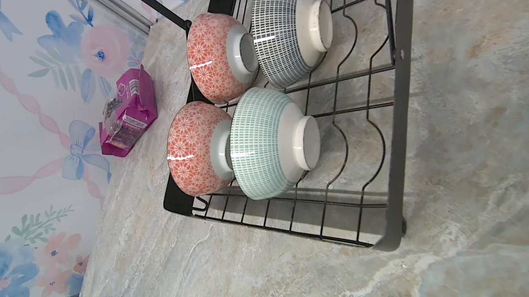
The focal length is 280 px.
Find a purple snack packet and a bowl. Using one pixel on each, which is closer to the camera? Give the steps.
Purple snack packet: pixel (130, 110), depth ≈ 59.2 cm
Bowl: pixel (274, 138), depth ≈ 25.7 cm
Depths: 25.7 < 59.2
Closer to the camera: bowl
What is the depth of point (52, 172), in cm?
66.9
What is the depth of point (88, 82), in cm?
73.9
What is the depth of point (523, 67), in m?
0.23
